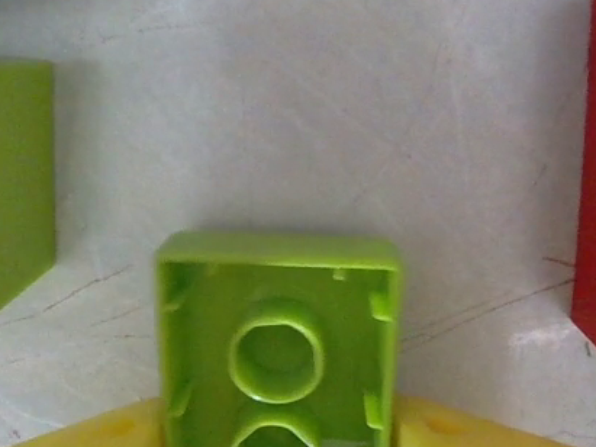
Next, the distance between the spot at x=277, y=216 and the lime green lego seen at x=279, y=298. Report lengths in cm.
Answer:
roughly 1.2 centimetres
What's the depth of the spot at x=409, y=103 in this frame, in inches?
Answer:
The spot at x=409, y=103 sits about 3.1 inches away.
